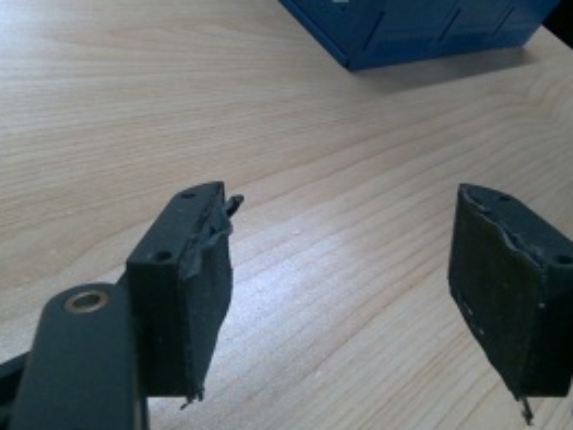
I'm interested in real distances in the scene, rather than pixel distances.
distance from pixel x=336, y=315 to pixel x=55, y=121 is roughly 130 millimetres
From the viewpoint of this photo, pixel x=81, y=374 is 61 millimetres away.
The z-distance from the camera to pixel x=232, y=158 is 206 millimetres.
The scene depth at pixel x=262, y=335 is 159 millimetres.
In this image, the depth of pixel x=336, y=315 is roughly 174 millimetres.
The distance between the lens and pixel x=55, y=121 is 186 millimetres.
